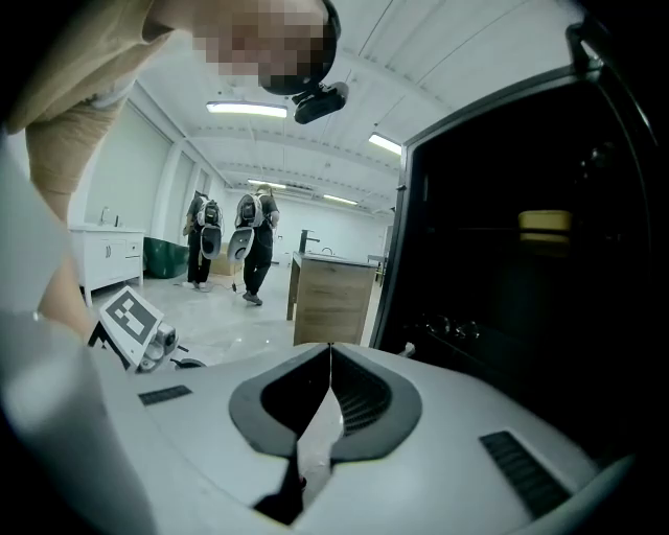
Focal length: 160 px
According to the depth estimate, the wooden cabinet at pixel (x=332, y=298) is 0.99 m from the camera.
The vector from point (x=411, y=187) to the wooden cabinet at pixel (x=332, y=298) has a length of 0.82 m.
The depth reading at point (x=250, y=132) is 2.71 m.
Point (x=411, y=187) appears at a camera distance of 0.27 m.
